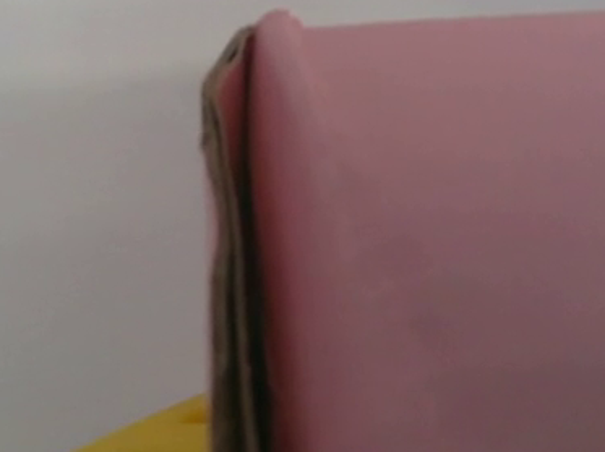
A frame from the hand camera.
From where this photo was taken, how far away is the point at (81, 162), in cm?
I'd estimate 23.1 cm.
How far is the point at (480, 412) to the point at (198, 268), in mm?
Looks like 147 mm.
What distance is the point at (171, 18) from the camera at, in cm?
27.5 cm or so.
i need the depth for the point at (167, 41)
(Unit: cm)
The camera is 26.9 cm from the point at (167, 41).
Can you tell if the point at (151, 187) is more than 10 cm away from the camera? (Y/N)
Y
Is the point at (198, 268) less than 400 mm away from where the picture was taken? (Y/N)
Y
